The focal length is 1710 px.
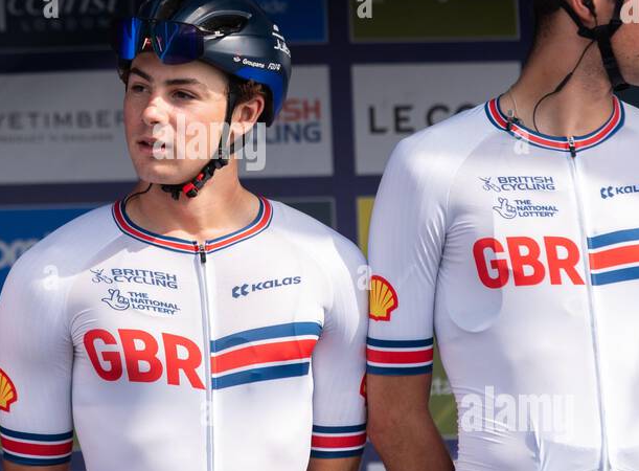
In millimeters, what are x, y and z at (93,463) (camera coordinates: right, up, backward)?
(-522, -526, -3952)

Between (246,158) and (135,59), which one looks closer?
(135,59)

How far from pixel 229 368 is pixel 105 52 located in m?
2.73

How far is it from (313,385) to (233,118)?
0.66 m

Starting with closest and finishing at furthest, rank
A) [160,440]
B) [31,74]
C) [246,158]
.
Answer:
[160,440]
[246,158]
[31,74]

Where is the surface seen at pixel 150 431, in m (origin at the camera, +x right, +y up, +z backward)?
(-0.38, -0.45, -3.89)

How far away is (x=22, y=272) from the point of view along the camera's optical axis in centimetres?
398

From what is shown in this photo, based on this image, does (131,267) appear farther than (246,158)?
No

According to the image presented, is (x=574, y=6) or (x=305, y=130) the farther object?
(x=305, y=130)

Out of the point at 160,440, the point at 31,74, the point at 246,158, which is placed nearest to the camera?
the point at 160,440

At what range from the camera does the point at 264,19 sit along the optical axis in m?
4.07

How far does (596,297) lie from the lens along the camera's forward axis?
4.13 m

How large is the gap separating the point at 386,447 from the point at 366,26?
8.79 ft

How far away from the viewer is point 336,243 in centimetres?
412

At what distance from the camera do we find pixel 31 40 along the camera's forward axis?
6.42 meters

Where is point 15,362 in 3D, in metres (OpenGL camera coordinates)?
(-0.72, -0.30, -4.01)

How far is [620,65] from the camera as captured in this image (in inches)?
166

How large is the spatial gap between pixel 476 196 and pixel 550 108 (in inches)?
12.0

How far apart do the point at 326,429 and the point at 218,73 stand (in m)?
0.88

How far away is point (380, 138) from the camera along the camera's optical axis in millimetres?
6580

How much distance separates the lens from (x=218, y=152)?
157 inches

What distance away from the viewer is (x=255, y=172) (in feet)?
21.1

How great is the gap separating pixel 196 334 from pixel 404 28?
2891 millimetres
